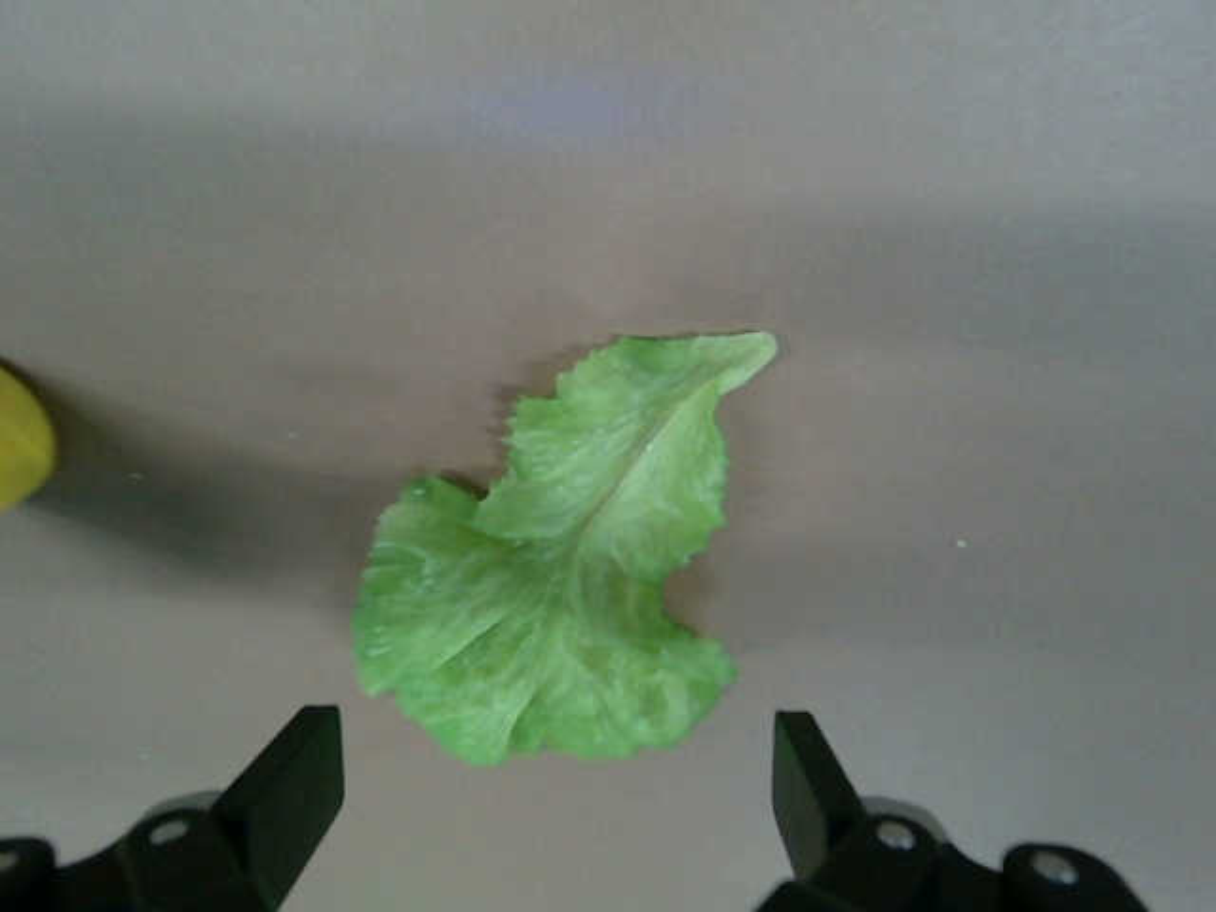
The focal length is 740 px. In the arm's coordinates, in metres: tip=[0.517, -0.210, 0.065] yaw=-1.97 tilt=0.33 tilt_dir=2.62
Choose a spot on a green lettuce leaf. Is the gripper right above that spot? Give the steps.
Green lettuce leaf: at (517, 631)
Where the gripper would land: (578, 599)
Error right in the picture ≈ -0.020 m
Error up in the picture ≈ -0.020 m
Picture right, in the arm's axes = (cos(yaw), sin(yaw)) = (cos(-1.97), sin(-1.97)) = (-0.389, -0.921)
Picture up, in the arm's axes = (-sin(yaw), cos(yaw)) = (0.921, -0.389)
Move = error right × picture right + error up × picture up = -0.020 × (-0.389, -0.921) + (-0.020) × (0.921, -0.389) = (-0.011, 0.026) m
Target = tip + move = (0.517, -0.210) + (-0.011, 0.026) = (0.506, -0.184) m
Length of the move = √((-0.011)² + 0.026²) = 0.028 m
Lined up (within 0.02 m)? 0.028 ≥ 0.02, so no
